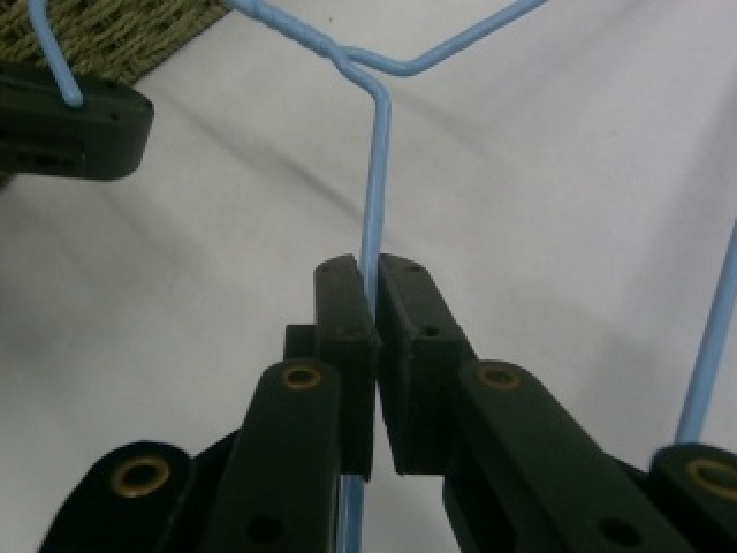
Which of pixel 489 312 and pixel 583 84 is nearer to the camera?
pixel 489 312

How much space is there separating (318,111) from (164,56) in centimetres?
8.5

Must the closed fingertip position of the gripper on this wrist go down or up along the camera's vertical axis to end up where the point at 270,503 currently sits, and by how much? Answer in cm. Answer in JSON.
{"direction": "down", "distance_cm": 1.6}

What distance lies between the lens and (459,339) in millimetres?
74

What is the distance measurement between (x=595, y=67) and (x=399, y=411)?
0.559 feet

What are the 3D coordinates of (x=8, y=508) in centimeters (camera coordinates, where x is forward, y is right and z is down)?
(15.5, -12.0, 7.7)

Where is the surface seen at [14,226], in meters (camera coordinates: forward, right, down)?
(0.198, -0.150, -0.021)

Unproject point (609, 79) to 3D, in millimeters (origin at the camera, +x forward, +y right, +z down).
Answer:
(190, 87, -72)

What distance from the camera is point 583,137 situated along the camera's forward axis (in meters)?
0.182

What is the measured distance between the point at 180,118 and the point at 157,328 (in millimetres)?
94

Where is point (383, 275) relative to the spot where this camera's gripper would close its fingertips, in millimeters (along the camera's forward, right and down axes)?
(-21, 5, -7)

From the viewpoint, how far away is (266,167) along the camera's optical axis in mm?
194

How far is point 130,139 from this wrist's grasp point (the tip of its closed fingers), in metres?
0.076

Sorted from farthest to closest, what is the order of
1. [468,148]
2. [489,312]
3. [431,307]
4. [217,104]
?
[217,104], [468,148], [489,312], [431,307]

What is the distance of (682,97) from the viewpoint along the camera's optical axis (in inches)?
7.23

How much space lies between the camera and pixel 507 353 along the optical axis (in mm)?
157

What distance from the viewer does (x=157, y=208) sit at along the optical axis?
19.3 centimetres

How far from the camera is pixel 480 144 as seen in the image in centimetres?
18.6

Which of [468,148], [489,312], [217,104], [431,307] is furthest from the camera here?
[217,104]

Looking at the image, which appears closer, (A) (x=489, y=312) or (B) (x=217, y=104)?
(A) (x=489, y=312)

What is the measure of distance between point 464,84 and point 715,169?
0.088 meters

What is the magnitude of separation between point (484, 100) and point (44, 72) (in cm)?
14.7

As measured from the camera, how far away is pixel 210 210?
19.0cm

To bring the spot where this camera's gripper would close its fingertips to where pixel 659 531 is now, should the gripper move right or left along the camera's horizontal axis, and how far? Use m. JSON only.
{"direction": "right", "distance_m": 0.029}

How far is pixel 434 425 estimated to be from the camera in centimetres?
7.6

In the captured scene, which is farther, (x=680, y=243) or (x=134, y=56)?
(x=134, y=56)

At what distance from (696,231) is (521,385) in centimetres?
12.7
